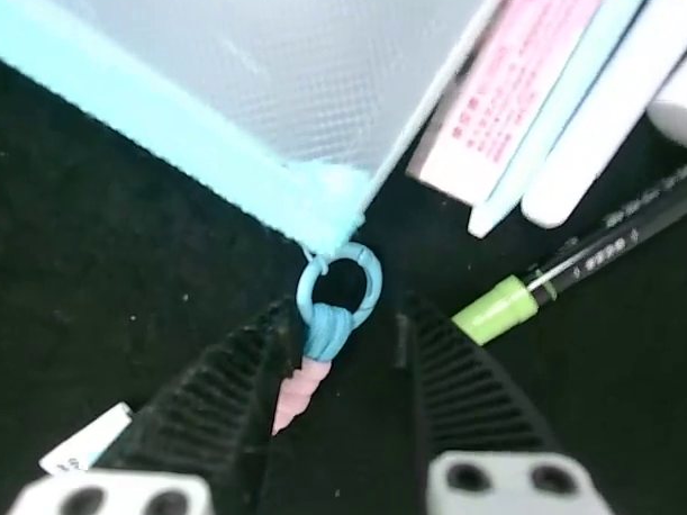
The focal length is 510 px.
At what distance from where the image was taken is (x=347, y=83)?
118 millimetres

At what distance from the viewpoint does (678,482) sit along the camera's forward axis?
0.145 metres

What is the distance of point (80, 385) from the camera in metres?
0.137

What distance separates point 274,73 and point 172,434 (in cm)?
8.0

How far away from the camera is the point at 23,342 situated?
5.28 inches

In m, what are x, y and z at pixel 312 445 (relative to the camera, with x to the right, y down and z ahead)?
(-0.009, 0.052, 0.142)

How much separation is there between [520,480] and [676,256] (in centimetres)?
8.5

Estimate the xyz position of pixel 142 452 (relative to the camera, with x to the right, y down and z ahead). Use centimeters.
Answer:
(-3.3, 3.2, 8.6)

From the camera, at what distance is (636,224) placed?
4.81 inches

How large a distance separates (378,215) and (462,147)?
2.7 centimetres

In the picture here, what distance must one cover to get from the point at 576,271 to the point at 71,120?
0.410ft

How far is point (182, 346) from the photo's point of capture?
0.135 meters

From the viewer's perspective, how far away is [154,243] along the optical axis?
128 mm

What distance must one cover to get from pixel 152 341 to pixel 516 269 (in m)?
0.096

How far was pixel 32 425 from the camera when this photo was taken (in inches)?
5.50

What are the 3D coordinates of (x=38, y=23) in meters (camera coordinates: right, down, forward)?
(-0.067, -0.052, 0.111)

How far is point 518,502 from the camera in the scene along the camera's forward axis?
0.073 m
